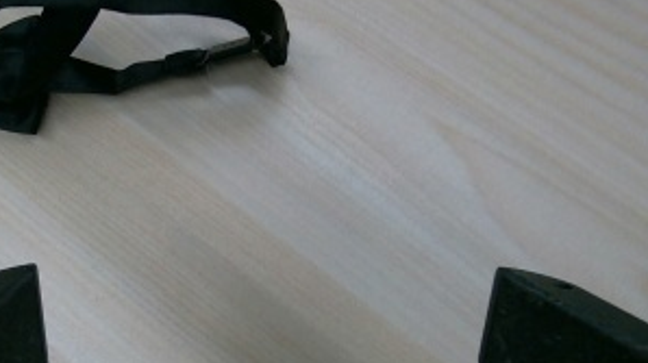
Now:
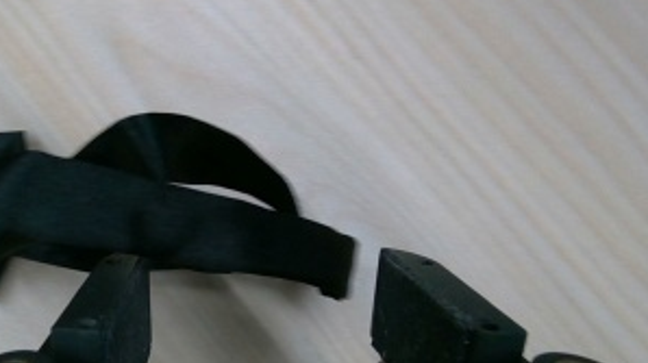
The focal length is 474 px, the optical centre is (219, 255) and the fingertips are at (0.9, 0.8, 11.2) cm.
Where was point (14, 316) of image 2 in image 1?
[58, 145]
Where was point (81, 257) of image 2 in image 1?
[97, 81]
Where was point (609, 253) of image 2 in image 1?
out of view
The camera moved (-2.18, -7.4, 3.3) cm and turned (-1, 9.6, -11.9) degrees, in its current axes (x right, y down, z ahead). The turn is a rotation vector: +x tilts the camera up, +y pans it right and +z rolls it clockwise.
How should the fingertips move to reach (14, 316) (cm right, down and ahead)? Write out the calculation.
Same point in image 1: (58, 145)
Lens distortion: small
With the camera's turn undone = (58, 145) rotated by (1, -9.6, 11.9) degrees = (-7, 86)
Shift in y = 86 − 316 = -230 px
Pixels from centre = 86 − 255 = -169 px
Depth = (focal length × move down − pixels from centre × move ahead) ÷ shift = (474 × (-7.4) − (-169) × 3.3) ÷ (-230) = (-3507.6 − (-557.7)) ÷ (-230) = -2949.9 ÷ (-230) = 12.8 cm
Right of the camera = (x − centre x) × depth ÷ focal length = (14 − 219) × 12.8 ÷ 474 = -5.5 cm
Down from the camera = (y − centre y) × depth ÷ focal length = (316 − 255) × 12.8 ÷ 474 = 1.6 cm
From the fingertips = (right, down, depth) − fingertips = (-5.5, 1.6, 12.8) − (0.9, 0.8, 11.2) = (-6.4, 0.8, 1.6) cm
Is that point where the fingertips would close? no
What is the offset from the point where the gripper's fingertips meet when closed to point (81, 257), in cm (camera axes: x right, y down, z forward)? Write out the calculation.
Same point in image 1: (97, 81)
Lens distortion: small
With the camera's turn undone = (97, 81) rotated by (1, -9.6, 11.9) degrees = (50, 31)
Shift in y = 31 − 257 = -226 px
Pixels from centre = 31 − 255 = -224 px
Depth = (focal length × move down − pixels from centre × move ahead) ÷ shift = (474 × (-7.4) − (-224) × 3.3) ÷ (-226) = (-3507.6 − (-739.2)) ÷ (-226) = -2768.4 ÷ (-226) = 12.2 cm
Right of the camera = (x − centre x) × depth ÷ focal length = (81 − 219) × 12.2 ÷ 474 = -3.6 cm
Down from the camera = (y − centre y) × depth ÷ focal length = (257 − 255) × 12.2 ÷ 474 = 0.1 cm
From the fingertips = (right, down, depth) − fingertips = (-3.6, 0.1, 12.2) − (0.9, 0.8, 11.2) = (-4.5, -0.7, 1.0) cm
Is that point where the fingertips would close? maybe
